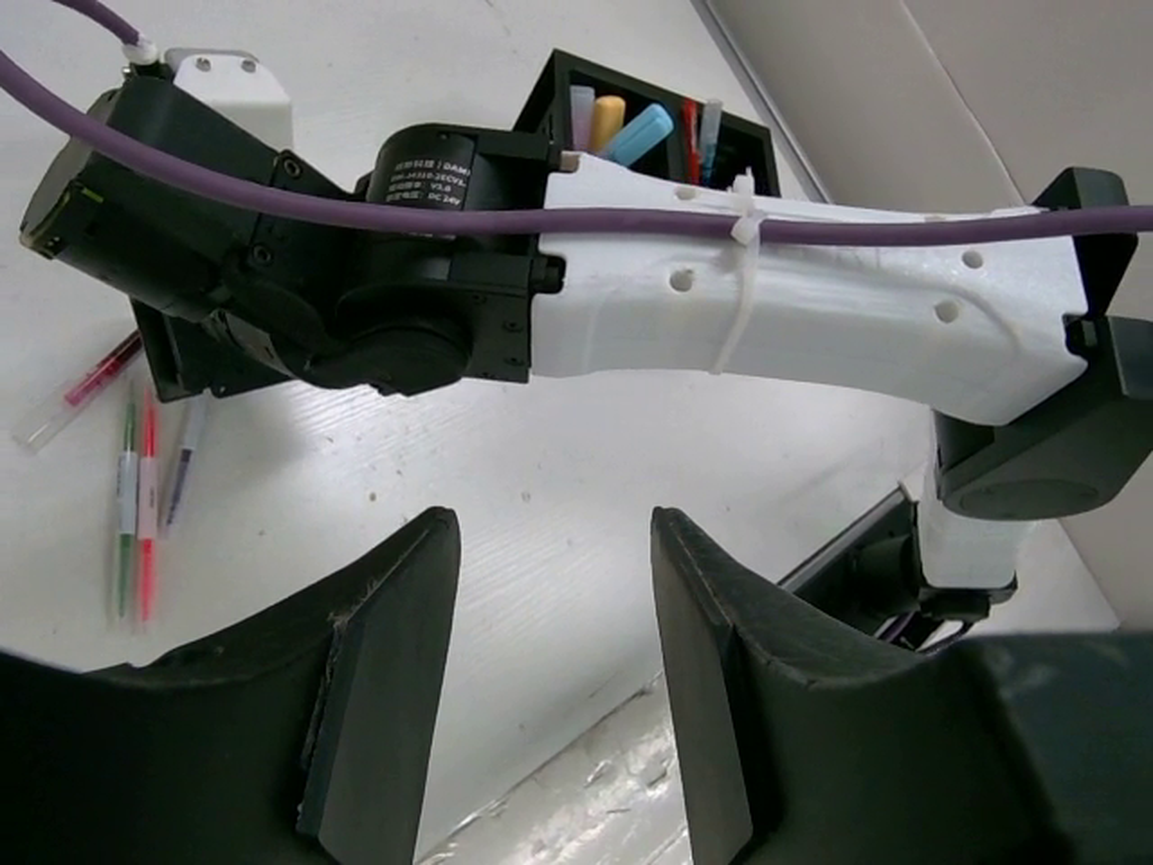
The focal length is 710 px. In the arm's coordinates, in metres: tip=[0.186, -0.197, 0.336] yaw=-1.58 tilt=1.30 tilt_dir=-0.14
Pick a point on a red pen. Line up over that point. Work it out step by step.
Red pen: at (150, 424)
Where the gripper would land: (345, 652)
Gap right in the image ≈ -0.126 m
Gap up in the image ≈ 0.124 m
Image right, in the arm's axes = (cos(yaw), sin(yaw)) = (cos(-1.58), sin(-1.58)) = (-0.009, -1.000)
Image up, in the arm's axes = (-sin(yaw), cos(yaw)) = (1.000, -0.009)
Move = gap right × image right + gap up × image up = -0.126 × (-0.009, -1.000) + 0.124 × (1.000, -0.009) = (0.125, 0.125) m
New position = tip + move = (0.186, -0.197) + (0.125, 0.125) = (0.311, -0.072) m
Distance to move = √(0.125² + 0.125²) = 0.177 m
Lined up before the move (within 0.02 m)? 0.177 ≥ 0.02, so no
